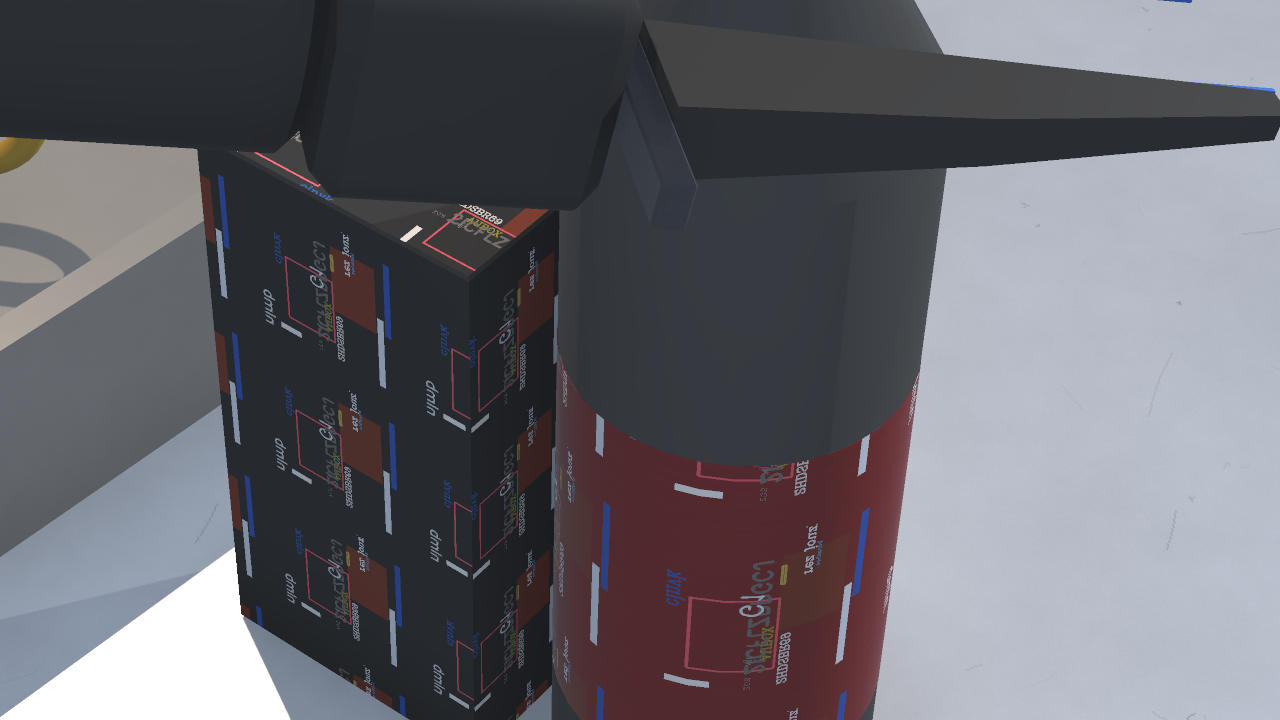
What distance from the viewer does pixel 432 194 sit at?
18.35 inches

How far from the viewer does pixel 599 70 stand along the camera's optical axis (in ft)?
1.500

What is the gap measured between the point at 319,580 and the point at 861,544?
0.169 metres

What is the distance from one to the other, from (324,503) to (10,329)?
0.110 metres

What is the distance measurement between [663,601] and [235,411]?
5.52 inches

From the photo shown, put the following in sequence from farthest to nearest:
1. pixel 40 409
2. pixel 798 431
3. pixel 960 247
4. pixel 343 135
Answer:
pixel 960 247
pixel 40 409
pixel 798 431
pixel 343 135

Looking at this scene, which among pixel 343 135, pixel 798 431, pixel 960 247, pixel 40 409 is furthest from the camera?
pixel 960 247

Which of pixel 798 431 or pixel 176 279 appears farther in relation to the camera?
pixel 176 279

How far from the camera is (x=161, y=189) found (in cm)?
97.1

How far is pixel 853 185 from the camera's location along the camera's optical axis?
623mm

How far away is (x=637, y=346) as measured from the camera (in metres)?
0.659

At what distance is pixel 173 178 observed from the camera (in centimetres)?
97.5

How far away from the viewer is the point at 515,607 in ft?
2.565

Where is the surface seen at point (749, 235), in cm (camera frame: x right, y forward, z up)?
(2.3, 62.5, 2.7)

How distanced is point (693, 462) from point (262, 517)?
0.567ft

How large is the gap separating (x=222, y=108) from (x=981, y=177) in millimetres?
566

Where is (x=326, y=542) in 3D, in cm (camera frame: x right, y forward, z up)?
(-8.4, 78.8, -4.9)

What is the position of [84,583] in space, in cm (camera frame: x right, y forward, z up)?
(-16.1, 84.8, -6.5)

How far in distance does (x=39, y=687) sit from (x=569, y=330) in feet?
0.743

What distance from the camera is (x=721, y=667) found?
0.722 meters

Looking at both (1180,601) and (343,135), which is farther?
(1180,601)

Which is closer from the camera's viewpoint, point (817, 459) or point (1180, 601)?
point (817, 459)

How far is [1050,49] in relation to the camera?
104.7cm
